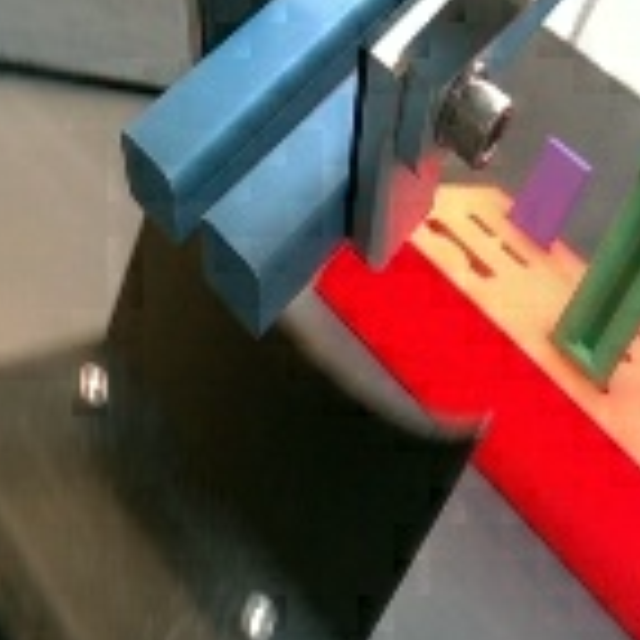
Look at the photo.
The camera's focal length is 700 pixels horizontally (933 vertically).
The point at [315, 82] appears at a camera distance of fourteen centimetres.
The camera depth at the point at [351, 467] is twenty centimetres.
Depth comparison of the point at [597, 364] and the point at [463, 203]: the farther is the point at [463, 203].
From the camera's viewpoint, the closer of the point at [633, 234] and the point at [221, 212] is the point at [221, 212].
